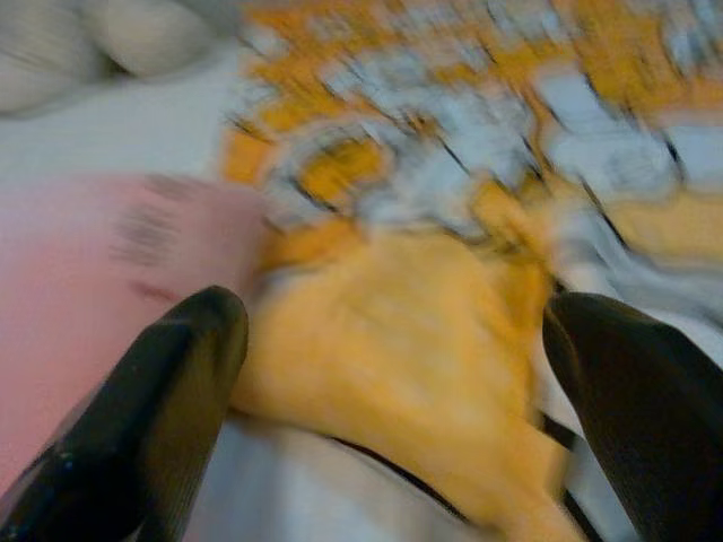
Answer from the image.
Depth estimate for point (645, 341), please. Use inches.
2.9 in
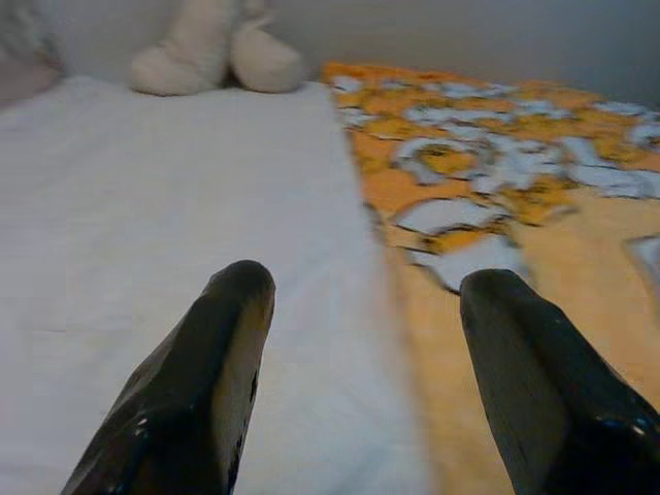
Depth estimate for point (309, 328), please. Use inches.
15.0 in
